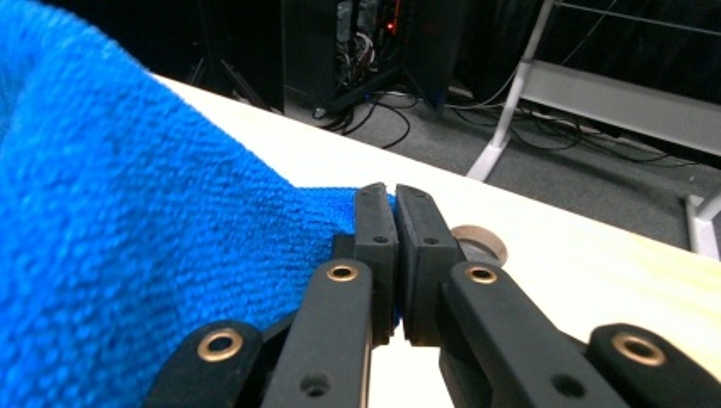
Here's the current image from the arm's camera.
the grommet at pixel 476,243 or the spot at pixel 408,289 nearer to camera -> spot at pixel 408,289
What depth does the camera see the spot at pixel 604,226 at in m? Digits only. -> 0.317
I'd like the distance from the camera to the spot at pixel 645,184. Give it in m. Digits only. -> 1.444
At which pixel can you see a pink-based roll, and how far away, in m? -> not visible
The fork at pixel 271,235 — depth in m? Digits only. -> not in this picture
